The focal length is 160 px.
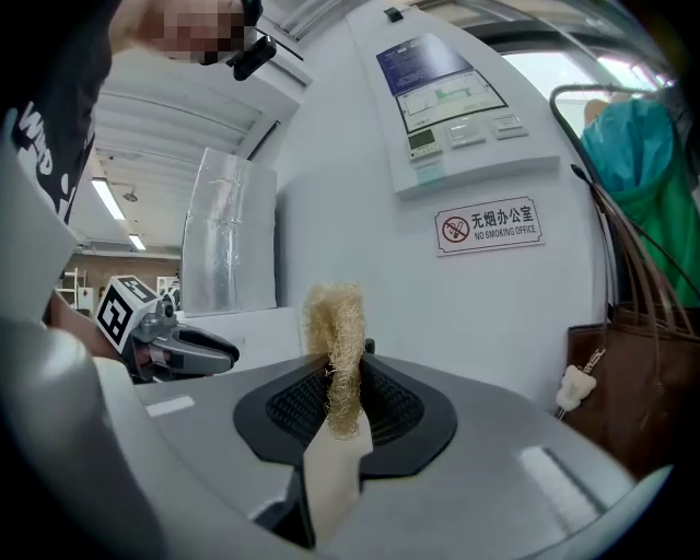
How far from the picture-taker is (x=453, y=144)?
0.300 metres

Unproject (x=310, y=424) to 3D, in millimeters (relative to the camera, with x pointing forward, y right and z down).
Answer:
(70, -22, 81)

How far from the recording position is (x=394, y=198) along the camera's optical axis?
450 mm

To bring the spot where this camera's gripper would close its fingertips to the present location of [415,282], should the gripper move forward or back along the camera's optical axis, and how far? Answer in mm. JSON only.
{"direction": "forward", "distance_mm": 305}

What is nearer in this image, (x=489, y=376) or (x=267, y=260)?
(x=489, y=376)

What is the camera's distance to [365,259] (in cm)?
50.3

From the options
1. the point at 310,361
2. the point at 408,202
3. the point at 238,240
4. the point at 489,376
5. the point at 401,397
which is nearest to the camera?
the point at 401,397

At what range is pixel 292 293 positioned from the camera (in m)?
0.719

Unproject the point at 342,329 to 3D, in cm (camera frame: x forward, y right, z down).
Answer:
(9.4, -0.4, 3.1)

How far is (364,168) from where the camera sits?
0.510 m

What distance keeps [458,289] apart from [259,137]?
5.942ft

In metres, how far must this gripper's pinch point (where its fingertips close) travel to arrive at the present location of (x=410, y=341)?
0.367

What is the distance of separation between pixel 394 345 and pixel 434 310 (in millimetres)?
151

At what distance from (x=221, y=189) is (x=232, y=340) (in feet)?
1.882

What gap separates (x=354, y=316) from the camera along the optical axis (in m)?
0.096

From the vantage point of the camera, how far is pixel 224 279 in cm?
52.0

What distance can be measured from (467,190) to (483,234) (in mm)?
117

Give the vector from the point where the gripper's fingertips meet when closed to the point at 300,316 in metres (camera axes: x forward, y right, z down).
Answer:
(0.575, -0.207, 0.121)

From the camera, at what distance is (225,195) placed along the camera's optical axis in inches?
20.88

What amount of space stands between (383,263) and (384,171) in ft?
0.969

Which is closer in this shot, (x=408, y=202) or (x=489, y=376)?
(x=489, y=376)

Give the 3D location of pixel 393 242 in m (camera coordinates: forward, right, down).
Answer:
(0.451, 0.121, -0.095)

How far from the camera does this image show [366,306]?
0.495 meters

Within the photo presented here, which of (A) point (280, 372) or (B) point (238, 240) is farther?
(B) point (238, 240)

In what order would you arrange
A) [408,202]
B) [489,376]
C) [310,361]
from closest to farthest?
[310,361]
[489,376]
[408,202]

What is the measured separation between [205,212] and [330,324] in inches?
27.01

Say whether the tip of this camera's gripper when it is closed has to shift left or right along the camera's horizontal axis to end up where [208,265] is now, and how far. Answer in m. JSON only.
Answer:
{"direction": "left", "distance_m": 0.491}
